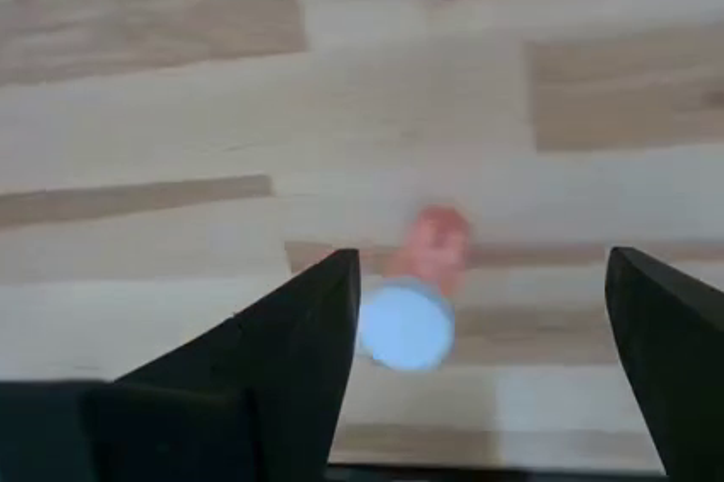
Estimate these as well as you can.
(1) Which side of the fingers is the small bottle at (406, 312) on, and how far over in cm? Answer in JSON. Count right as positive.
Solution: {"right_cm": -2}
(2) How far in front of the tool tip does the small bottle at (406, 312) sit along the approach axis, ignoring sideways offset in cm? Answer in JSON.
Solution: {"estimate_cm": 3}
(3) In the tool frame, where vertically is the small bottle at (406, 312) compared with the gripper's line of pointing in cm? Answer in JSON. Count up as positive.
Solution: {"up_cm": -3}
